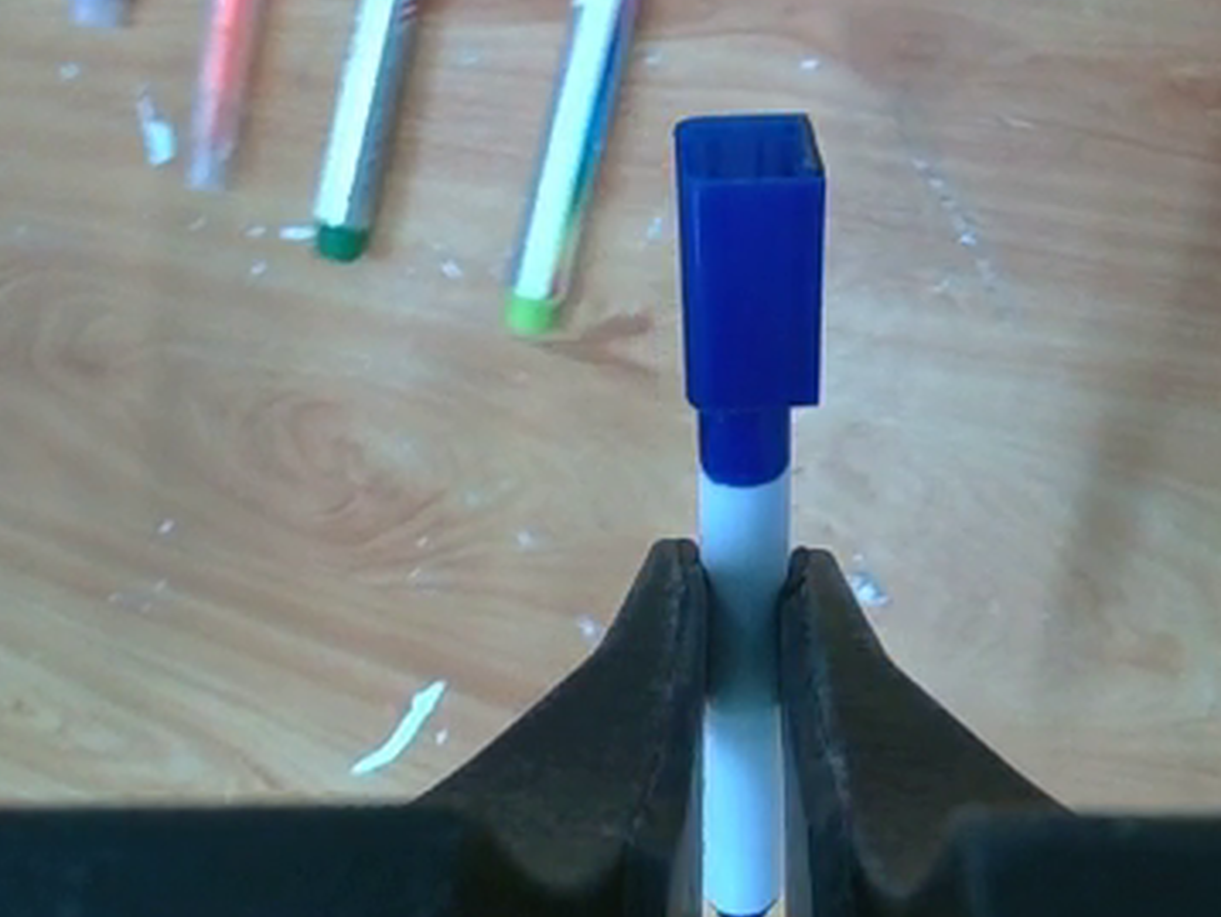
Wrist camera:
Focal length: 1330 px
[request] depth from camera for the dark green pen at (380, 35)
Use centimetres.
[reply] The camera is 24.6 cm from the dark green pen at (380, 35).
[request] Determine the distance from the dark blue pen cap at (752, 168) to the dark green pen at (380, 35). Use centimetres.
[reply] Close to 16.3 cm.
